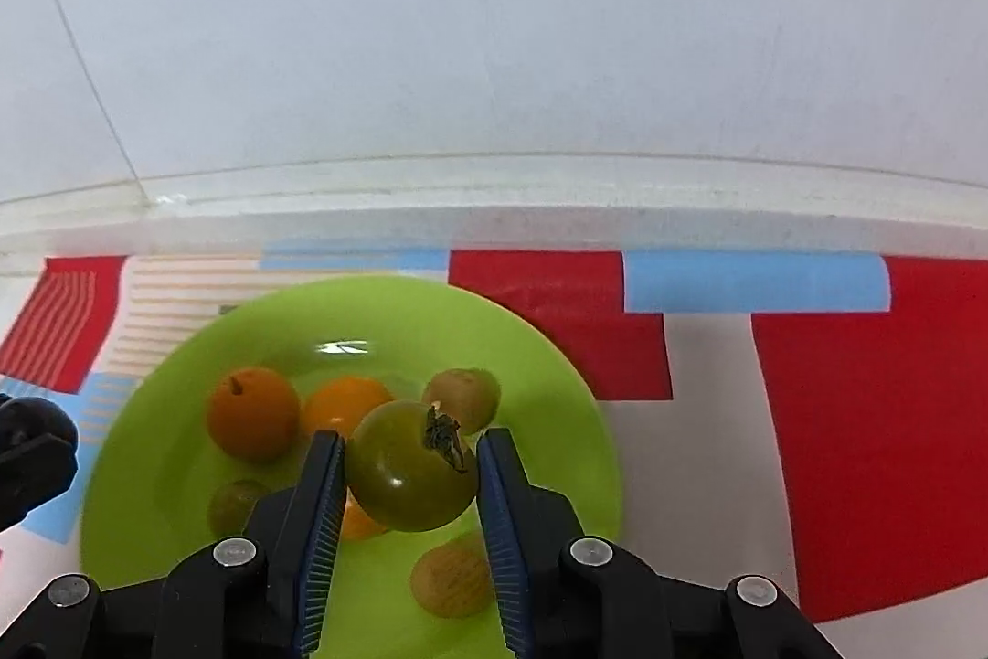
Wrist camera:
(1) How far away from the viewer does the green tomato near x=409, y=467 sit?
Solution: 10.4 centimetres
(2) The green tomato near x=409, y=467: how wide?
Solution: 2.4 centimetres
